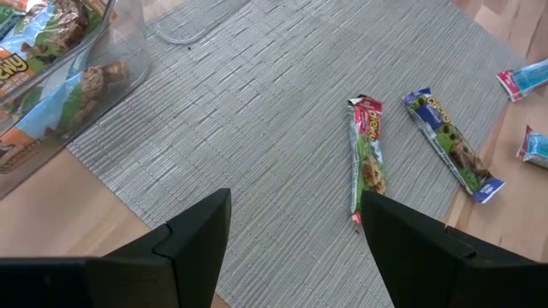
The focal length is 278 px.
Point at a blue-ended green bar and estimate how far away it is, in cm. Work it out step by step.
Position in the image: (449, 141)
Edges: (411, 93), (492, 195)
Apparent span = sqrt((492 - 411)**2 + (195 - 93)**2) = 130 px
Physical span ~ 14.3 cm
Distance = focal length * physical span / apparent span = 278 * 14.3 / 130 = 30.6 cm
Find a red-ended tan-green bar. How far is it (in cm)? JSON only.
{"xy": [368, 154], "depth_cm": 28.9}
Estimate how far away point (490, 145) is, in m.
0.35
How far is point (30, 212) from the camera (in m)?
0.23
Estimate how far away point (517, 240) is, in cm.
30.9
